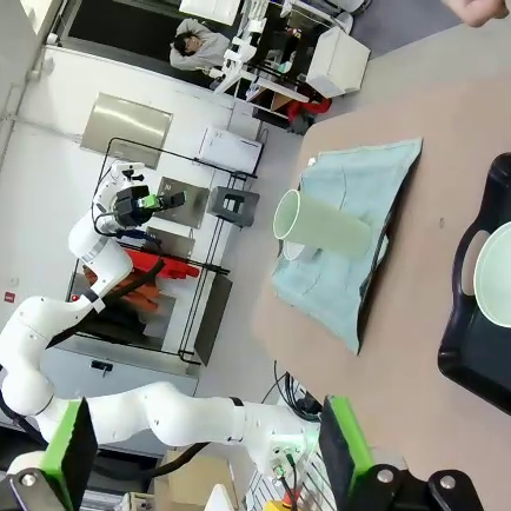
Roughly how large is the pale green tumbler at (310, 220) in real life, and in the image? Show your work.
Physical size ≈ 17.5 cm
Edges: (275, 211), (371, 236)
Apparent size = √((371 - 275)² + (236 - 211)²) = 99 px
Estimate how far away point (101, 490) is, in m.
4.88
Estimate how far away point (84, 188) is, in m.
4.42
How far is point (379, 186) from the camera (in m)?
0.69
